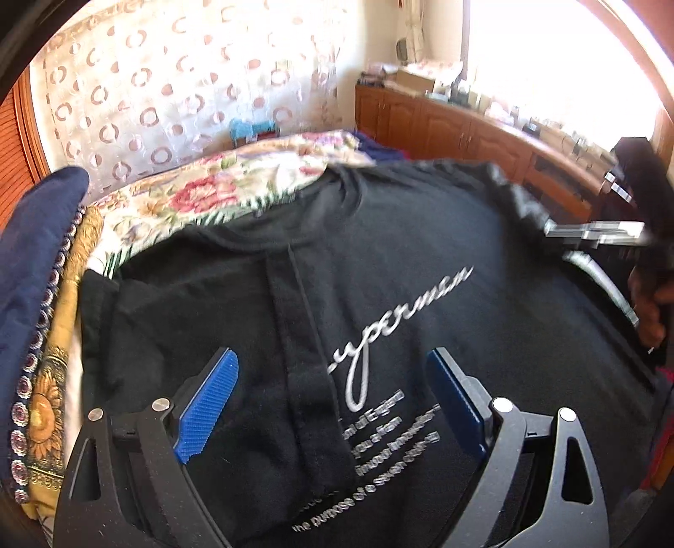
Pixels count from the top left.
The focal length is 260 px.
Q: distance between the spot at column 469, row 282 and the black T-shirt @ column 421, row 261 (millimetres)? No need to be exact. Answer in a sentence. The distance of the spot at column 469, row 282 from the black T-shirt @ column 421, row 261 is about 43 millimetres.
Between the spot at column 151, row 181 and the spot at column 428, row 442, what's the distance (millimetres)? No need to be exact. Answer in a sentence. distance from the spot at column 151, row 181 to the spot at column 428, row 442 is roughly 1149 millimetres
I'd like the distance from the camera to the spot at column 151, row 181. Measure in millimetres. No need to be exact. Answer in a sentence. The z-distance from the camera to the spot at column 151, row 181 is 805 millimetres.
